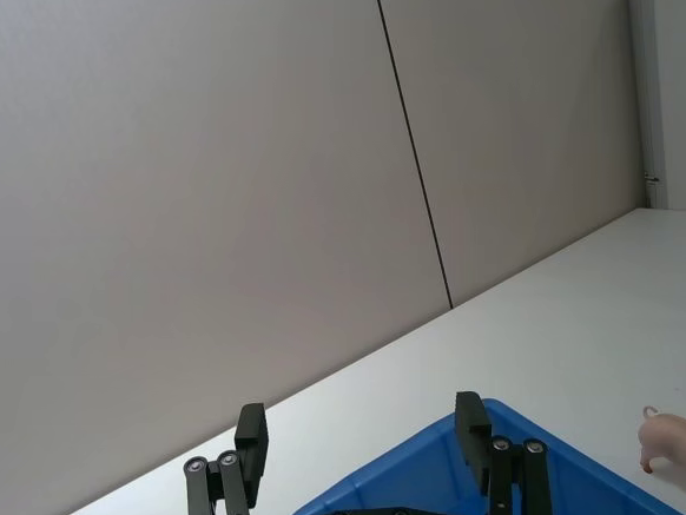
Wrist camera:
**Which one is more in the foreground, pixel (172, 317) or pixel (448, 291)?**
pixel (172, 317)

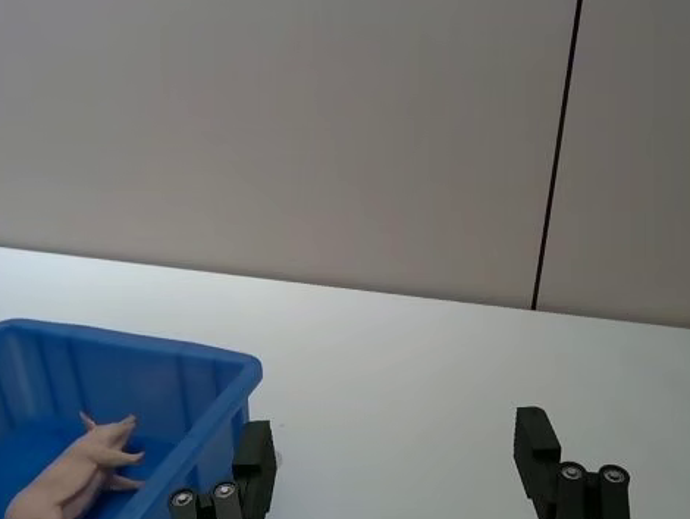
**Which one is more in the foreground, pixel (292, 387) or pixel (485, 230)?**
pixel (292, 387)

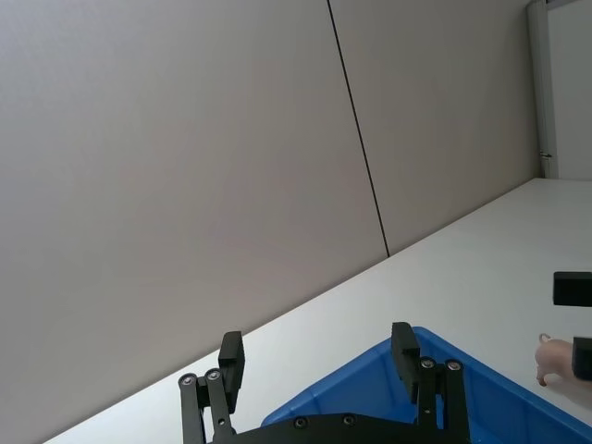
**Which one is more in the foreground, pixel (489, 302) or pixel (330, 199)?**
pixel (489, 302)

